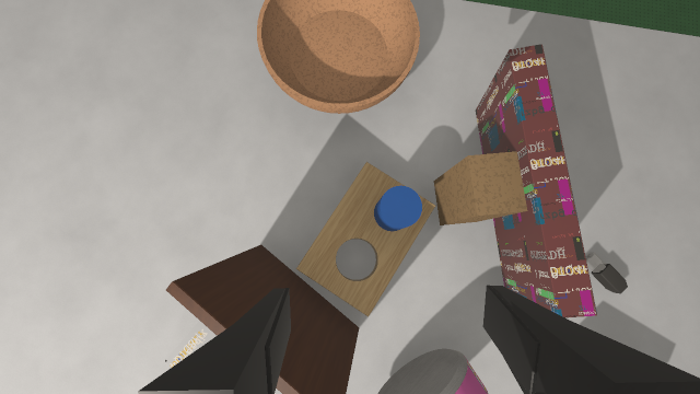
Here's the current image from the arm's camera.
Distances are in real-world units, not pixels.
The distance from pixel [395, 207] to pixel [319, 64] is 17.2 centimeters.
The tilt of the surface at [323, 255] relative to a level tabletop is 0°.
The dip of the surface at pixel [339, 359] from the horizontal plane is 77°.
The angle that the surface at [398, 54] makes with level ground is 47°.
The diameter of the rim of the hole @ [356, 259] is 3.7 centimeters.
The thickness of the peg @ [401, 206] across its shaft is 3.2 centimeters.
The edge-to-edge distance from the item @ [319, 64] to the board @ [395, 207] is 4.6 centimeters.
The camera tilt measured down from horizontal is 81°.
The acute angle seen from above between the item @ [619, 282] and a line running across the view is 49°.
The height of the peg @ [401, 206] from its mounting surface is 4.6 centimeters.
